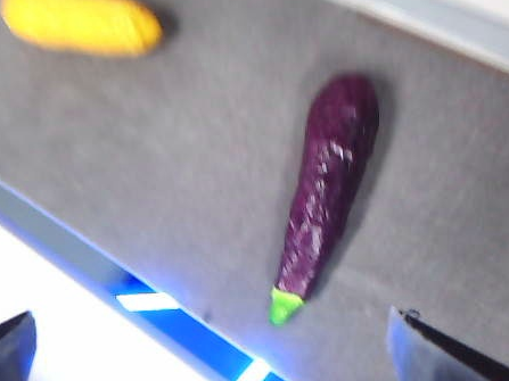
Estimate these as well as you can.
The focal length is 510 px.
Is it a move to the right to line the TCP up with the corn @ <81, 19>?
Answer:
No.
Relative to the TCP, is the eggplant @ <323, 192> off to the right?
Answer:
Yes.
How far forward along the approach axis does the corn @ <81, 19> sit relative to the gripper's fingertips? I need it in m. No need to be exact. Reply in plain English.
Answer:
Along the tool axis, the corn @ <81, 19> sits beyond the tool tip by 0.28 m.
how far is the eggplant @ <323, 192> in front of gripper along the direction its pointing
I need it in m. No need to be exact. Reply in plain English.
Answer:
In the gripper's forward direction, the gap from the tips to the eggplant @ <323, 192> measures 0.18 m.
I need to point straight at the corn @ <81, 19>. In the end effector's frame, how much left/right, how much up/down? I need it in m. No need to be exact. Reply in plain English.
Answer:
The alignment correction needed for the corn @ <81, 19> in the gripper frame is 0.10 m to the left and 0.08 m up.
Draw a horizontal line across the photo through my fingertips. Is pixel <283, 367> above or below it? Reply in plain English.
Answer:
In the photo, pixel <283, 367> is below the fingertips.
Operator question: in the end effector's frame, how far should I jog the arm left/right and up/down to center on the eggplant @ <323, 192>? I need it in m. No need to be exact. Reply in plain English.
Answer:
The alignment correction needed for the eggplant @ <323, 192> in the tool frame is 0.06 m to the right and 0.02 m down.
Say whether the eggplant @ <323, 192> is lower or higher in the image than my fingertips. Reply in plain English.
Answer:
The eggplant @ <323, 192> is higher in the image.
